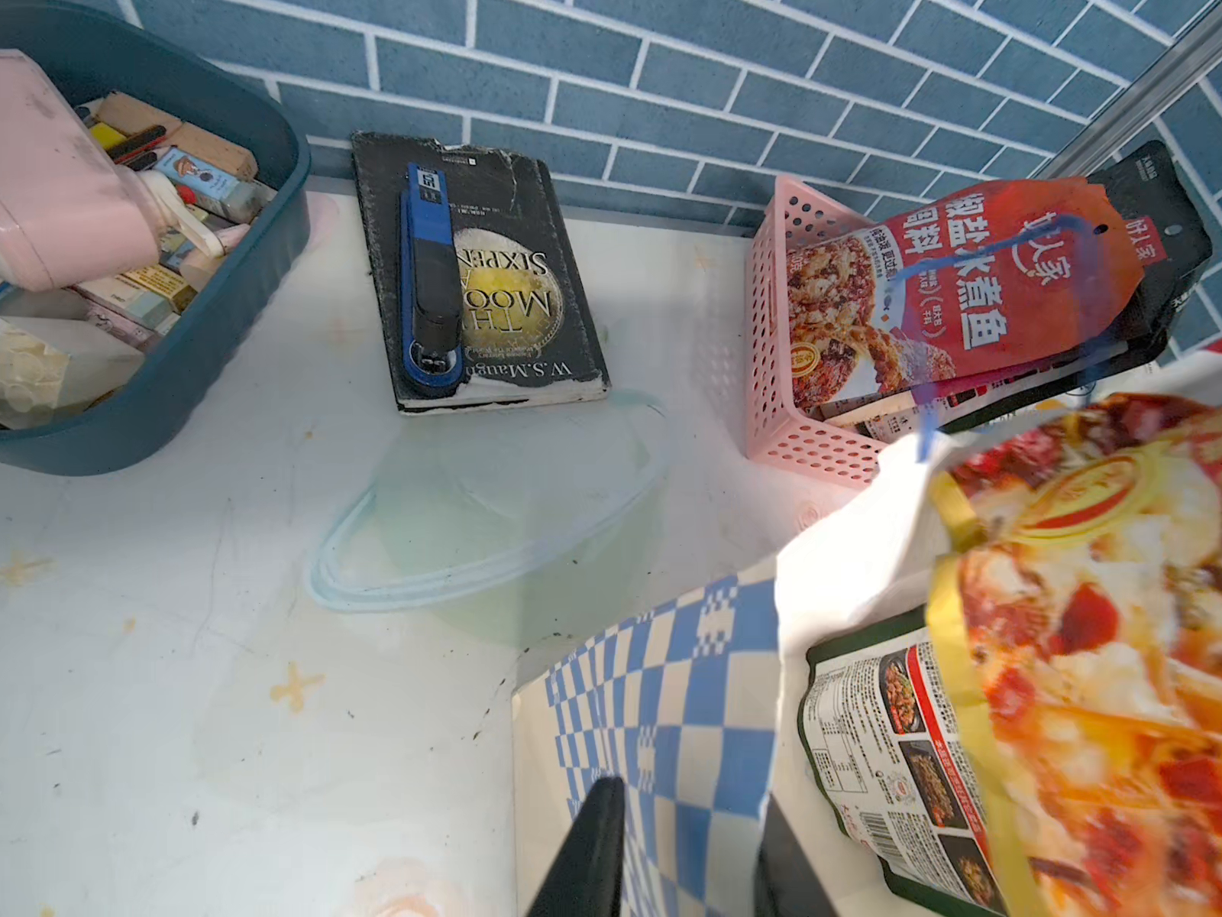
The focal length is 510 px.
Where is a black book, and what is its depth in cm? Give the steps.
Location: (534, 354)
Edges: (375, 284), (570, 248)
Size in pixels = √((570 − 375)² + (284 − 248)²) = 198 px
Actual size ≈ 14.9 cm
Distance from the camera = focal length × actual size ÷ size in pixels = 510 × 14.9 ÷ 198 = 38.4 cm
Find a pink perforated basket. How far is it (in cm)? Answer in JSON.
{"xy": [788, 441], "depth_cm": 42.2}
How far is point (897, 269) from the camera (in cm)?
43.1
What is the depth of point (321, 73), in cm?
34.6
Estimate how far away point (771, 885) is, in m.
0.071
